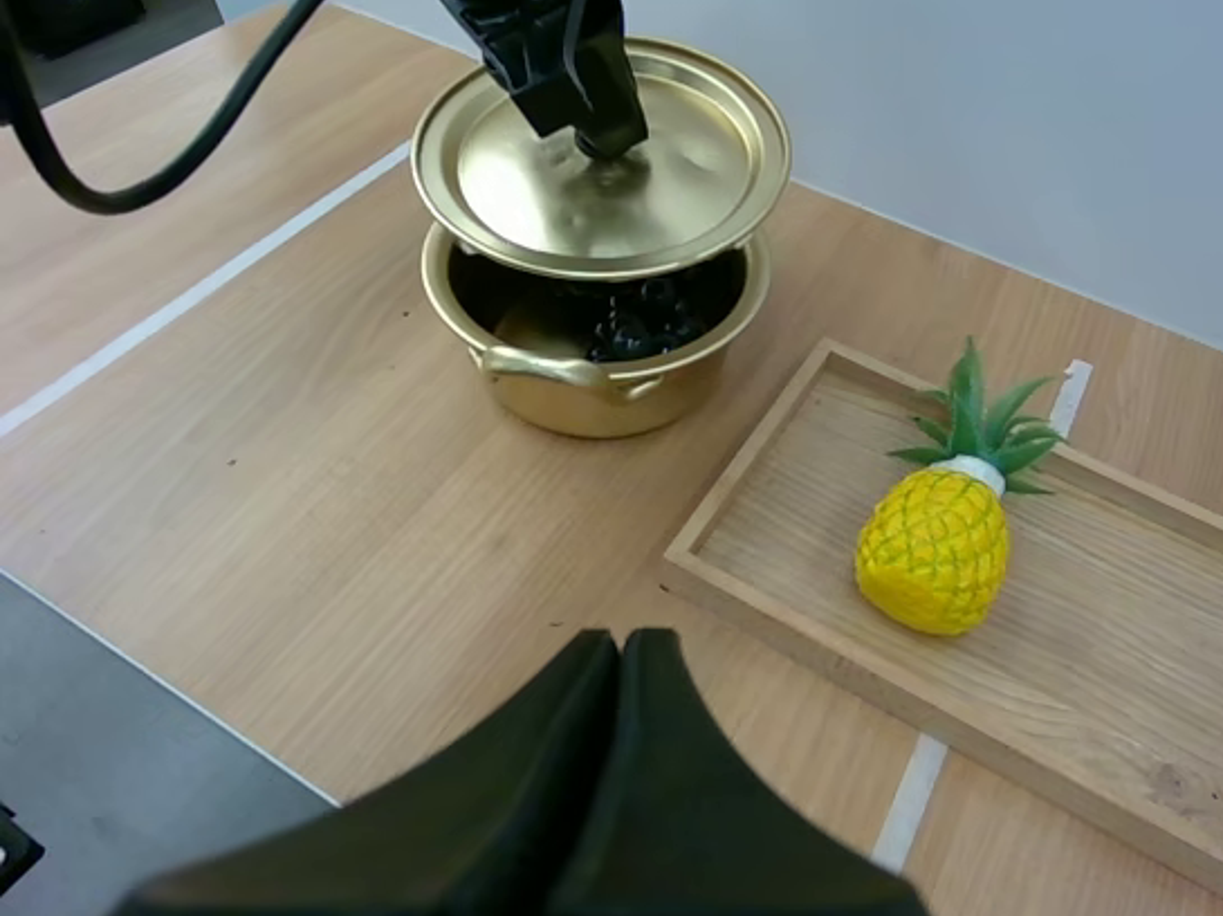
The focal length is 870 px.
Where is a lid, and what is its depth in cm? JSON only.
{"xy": [550, 209], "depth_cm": 37.6}
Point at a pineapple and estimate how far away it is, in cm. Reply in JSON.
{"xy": [930, 562], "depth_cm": 33.4}
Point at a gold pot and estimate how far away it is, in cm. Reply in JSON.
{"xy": [530, 360], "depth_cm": 34.3}
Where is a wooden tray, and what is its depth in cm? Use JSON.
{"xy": [1134, 681], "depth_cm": 36.7}
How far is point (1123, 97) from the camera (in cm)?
44.9
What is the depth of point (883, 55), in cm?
49.8
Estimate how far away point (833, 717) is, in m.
0.35
